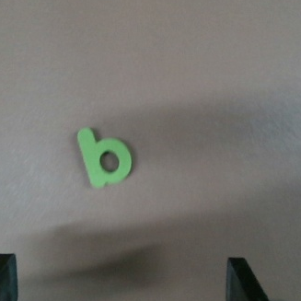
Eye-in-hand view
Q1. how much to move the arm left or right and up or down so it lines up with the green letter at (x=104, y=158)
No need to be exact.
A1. Left: 0 in, up: 2 in.

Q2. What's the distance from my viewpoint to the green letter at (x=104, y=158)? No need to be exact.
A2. 8 in.

